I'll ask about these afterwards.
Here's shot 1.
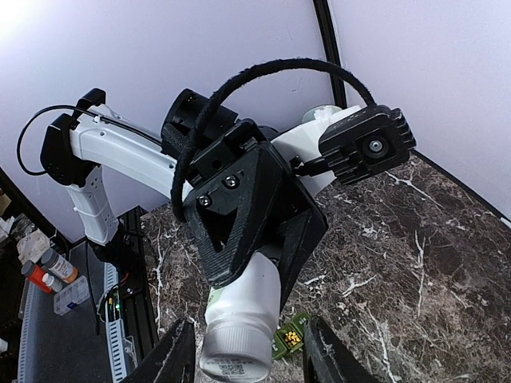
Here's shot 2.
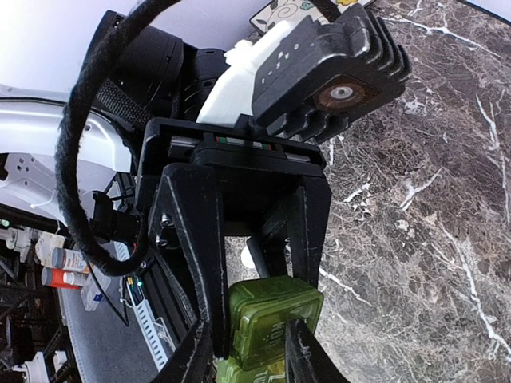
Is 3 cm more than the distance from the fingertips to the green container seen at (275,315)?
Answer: yes
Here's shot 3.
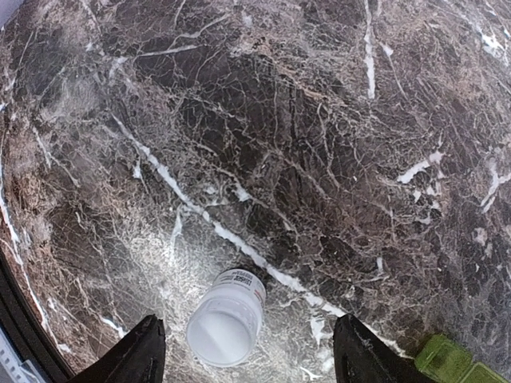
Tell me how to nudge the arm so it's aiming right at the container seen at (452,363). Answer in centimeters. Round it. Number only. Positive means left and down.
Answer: (-14, 8)
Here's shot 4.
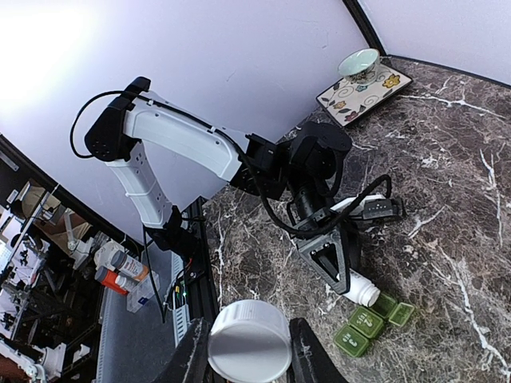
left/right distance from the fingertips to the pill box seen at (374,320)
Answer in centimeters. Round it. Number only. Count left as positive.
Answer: -15
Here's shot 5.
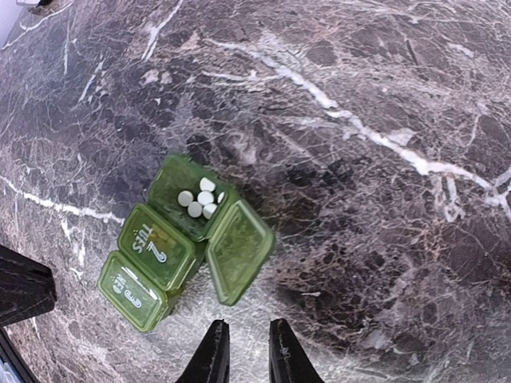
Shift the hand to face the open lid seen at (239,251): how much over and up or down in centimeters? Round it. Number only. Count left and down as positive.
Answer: (0, -3)
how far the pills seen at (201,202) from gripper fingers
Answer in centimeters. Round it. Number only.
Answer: 7
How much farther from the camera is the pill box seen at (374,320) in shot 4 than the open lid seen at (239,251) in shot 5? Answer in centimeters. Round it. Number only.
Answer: 19
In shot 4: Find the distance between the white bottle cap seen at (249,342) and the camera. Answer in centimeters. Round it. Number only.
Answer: 8
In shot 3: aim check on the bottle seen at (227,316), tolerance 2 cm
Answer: yes
